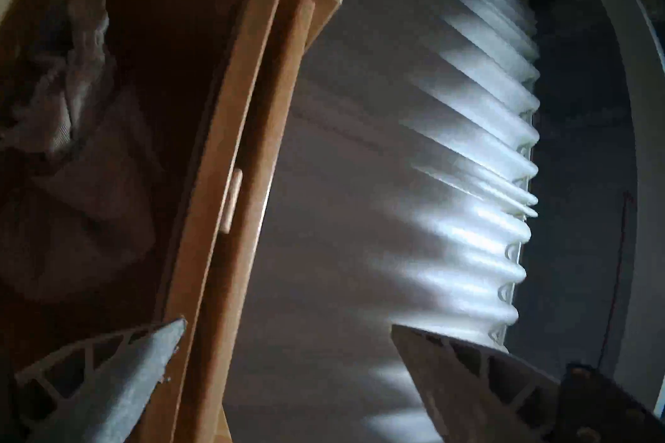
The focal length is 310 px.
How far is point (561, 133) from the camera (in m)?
1.635
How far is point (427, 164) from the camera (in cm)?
132.2
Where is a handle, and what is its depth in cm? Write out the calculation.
Location: (234, 200)
Edges: (222, 233), (239, 169)
Apparent size = sqrt((239 - 222)^2 + (233 - 169)^2) = 66 px
Actual size: about 4.2 cm
Depth = focal length * actual size / apparent size = 310 * 4.2 / 66 = 19.7 cm
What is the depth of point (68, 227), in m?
0.247
